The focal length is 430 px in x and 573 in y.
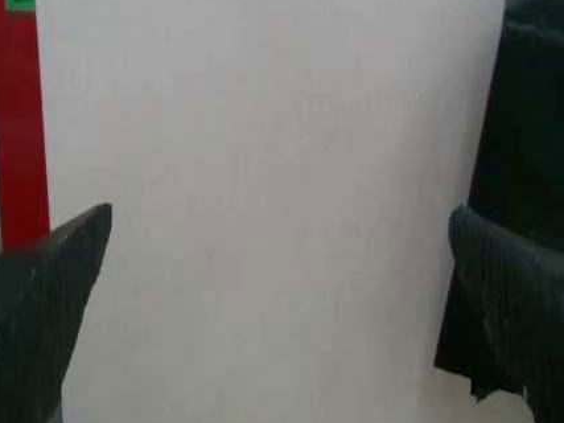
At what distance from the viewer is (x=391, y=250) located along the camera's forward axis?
0.447 meters

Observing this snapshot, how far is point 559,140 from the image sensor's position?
366 millimetres

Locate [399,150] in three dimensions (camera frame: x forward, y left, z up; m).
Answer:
(0.411, -0.110, 0.043)

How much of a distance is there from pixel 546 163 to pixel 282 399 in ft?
1.058

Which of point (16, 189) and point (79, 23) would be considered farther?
point (16, 189)

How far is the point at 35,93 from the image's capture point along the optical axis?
21.21 inches

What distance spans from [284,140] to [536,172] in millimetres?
215

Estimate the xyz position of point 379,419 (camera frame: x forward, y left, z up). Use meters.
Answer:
(0.507, -0.114, -0.183)

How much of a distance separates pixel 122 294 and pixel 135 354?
6.2cm

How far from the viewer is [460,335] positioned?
1.377 ft

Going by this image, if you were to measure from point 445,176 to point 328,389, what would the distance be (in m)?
0.222

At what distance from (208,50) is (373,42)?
0.498ft

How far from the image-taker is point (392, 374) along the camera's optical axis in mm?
494

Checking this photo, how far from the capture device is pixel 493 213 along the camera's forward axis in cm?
38.8

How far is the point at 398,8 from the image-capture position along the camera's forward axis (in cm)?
38.7

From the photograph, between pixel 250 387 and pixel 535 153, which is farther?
pixel 250 387

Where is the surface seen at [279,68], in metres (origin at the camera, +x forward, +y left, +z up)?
(0.401, 0.003, 0.100)

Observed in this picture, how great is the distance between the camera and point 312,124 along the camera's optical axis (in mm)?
408

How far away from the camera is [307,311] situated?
0.474 m

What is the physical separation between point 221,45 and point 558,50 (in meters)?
0.277
